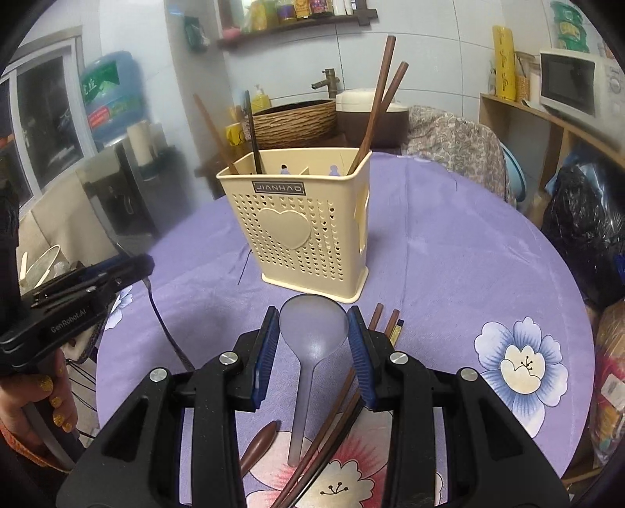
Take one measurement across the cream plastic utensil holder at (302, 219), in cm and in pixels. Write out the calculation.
Actual size ≈ 16.6 cm
Edge pixels: (291, 289), (294, 148)
Size in the image = √((294 - 291)² + (289 - 148)²) = 141 px
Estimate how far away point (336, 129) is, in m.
0.84
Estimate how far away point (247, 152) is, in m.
0.88
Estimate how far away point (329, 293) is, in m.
0.28
